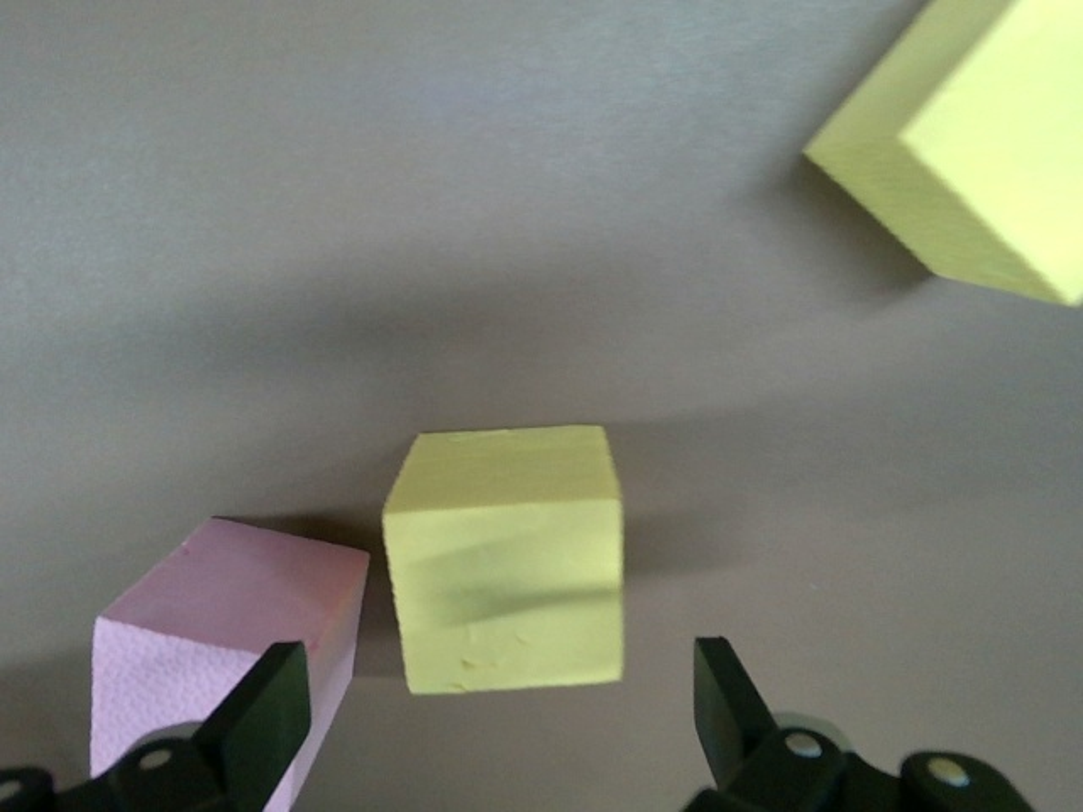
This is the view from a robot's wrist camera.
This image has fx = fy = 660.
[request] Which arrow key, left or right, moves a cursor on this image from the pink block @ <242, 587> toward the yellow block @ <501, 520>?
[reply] right
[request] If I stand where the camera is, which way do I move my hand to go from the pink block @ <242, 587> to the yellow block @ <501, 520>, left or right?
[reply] right
